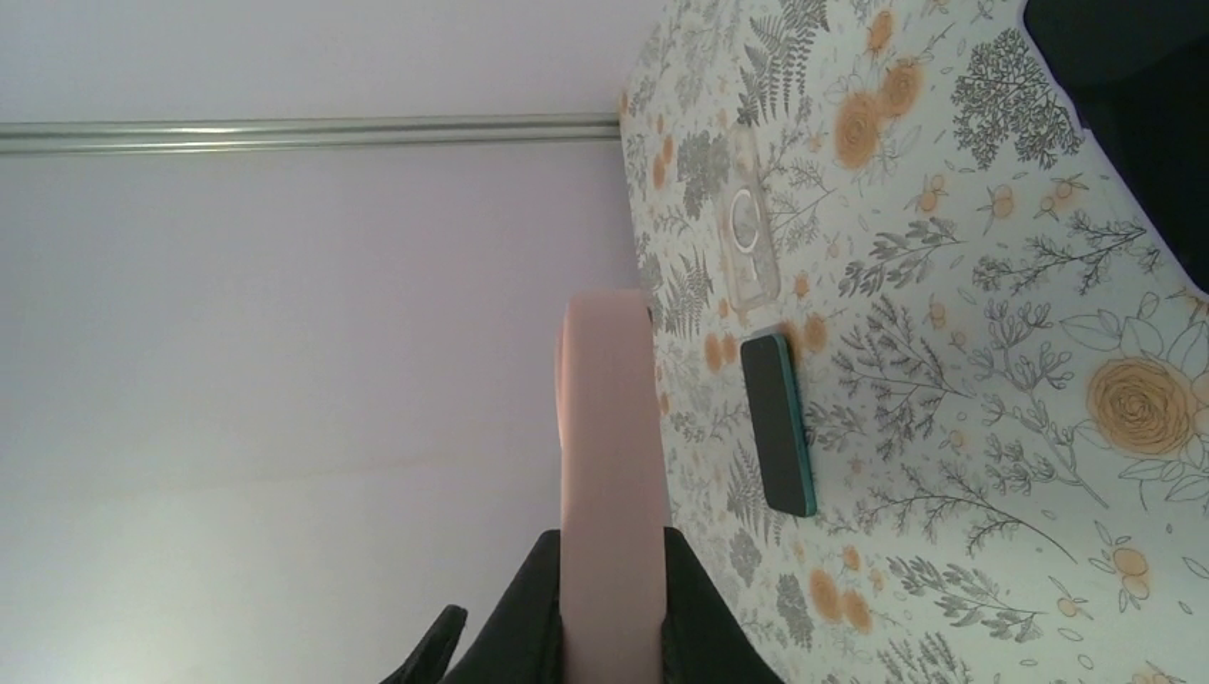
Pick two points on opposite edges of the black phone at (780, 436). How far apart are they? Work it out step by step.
Real span: about 14.6 cm
Endpoints: (762, 336), (794, 514)
Span in the image = sqrt((794 - 762)^2 + (514 - 336)^2) = 181 px
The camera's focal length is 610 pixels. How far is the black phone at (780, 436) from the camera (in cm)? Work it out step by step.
Depth = focal length * real span / span in the image = 610 * 14.6 / 181 = 49.2 cm
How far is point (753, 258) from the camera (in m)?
0.527
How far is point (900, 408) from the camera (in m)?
0.370
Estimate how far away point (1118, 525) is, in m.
0.251
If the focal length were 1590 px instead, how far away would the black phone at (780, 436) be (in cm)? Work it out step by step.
Depth = focal length * real span / span in the image = 1590 * 14.6 / 181 = 128.3 cm
